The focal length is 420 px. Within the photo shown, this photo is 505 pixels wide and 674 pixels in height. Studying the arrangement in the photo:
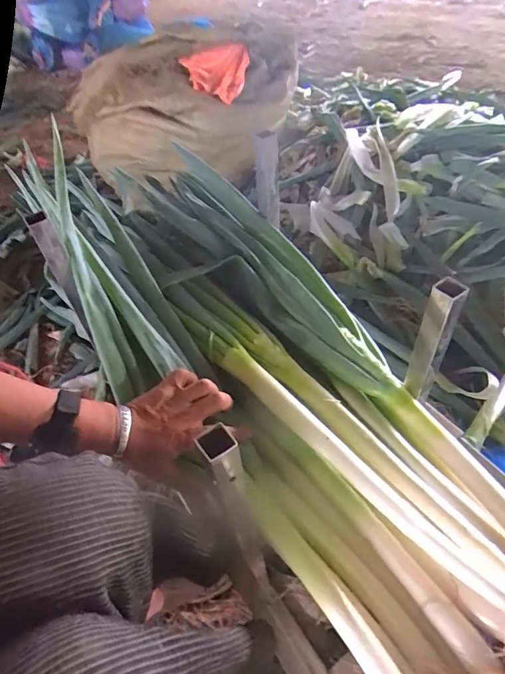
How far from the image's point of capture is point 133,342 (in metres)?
0.523

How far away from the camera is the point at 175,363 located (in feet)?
1.662

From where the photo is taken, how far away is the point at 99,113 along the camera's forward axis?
1.186 m

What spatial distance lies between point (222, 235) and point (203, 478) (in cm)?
36.6

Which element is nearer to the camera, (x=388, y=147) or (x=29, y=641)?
(x=29, y=641)

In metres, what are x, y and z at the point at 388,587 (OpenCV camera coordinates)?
(0.136, 0.250, 0.419)

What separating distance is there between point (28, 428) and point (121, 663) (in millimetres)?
247

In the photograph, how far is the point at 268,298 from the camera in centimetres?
58.4

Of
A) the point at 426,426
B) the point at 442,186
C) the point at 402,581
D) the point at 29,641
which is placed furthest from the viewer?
the point at 442,186

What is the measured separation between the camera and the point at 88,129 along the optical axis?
4.289 feet

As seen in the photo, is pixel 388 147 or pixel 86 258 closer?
pixel 86 258

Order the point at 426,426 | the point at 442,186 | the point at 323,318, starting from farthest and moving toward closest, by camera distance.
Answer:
the point at 442,186, the point at 323,318, the point at 426,426

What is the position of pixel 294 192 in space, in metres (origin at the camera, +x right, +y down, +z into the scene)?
(0.111, -0.388, 1.124)

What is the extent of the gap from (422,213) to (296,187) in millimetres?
340

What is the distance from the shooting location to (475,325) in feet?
2.658

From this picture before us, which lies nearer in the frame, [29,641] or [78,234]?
[29,641]

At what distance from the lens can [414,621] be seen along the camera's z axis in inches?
15.64

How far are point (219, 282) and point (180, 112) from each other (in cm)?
69.2

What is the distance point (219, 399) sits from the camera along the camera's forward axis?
0.475m

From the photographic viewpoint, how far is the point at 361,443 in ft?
1.571

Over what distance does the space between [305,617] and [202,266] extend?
0.514 m

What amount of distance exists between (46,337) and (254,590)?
0.745m

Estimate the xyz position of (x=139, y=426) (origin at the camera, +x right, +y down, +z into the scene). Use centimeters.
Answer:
(-12.1, 9.6, 45.0)
